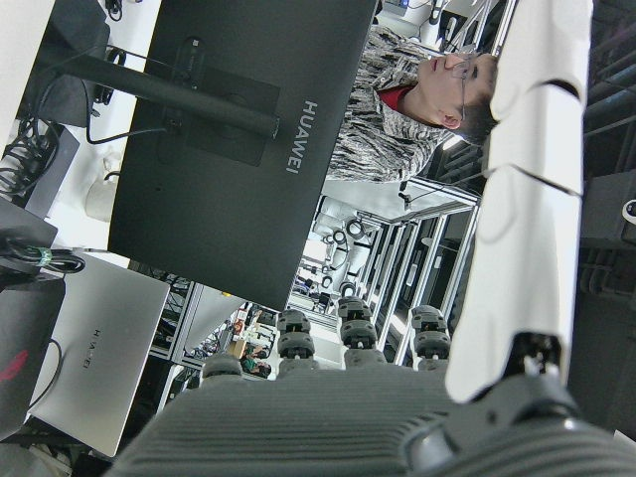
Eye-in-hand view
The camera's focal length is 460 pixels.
Prompt: Suppose a toy car drives from the grey laptop straight to the photo's left side. Does it have to cross the middle of the photo?
Response: No

Prompt: For someone looking through this camera's viewfinder, is the grey laptop on their right or left?
Response: Left

